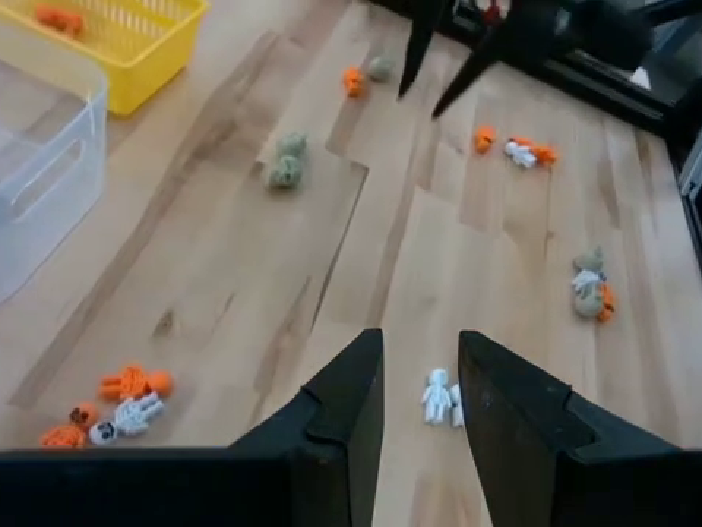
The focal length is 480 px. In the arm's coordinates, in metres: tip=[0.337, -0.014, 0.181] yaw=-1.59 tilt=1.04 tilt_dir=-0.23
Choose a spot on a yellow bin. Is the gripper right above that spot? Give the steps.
Yellow bin: at (136, 37)
Going straight down, the gripper lands at: (282, 506)
Error right in the picture: about -0.173 m
Error up in the picture: about 0.344 m
Picture right, in the arm's axes = (cos(yaw), sin(yaw)) = (cos(-1.59), sin(-1.59)) = (-0.019, -1.000)
Picture up, in the arm's axes = (-sin(yaw), cos(yaw)) = (1.000, -0.019)
Move = error right * picture right + error up * picture up = -0.173 * (-0.019, -1.000) + 0.344 * (1.000, -0.019) = (0.347, 0.166) m
Target = tip + move = (0.337, -0.014) + (0.347, 0.166) = (0.684, 0.152) m
Length of the move = sqrt(0.347^2 + 0.166^2) = 0.385 m
Lined up (within 0.02 m)? 0.385 >= 0.02, so no
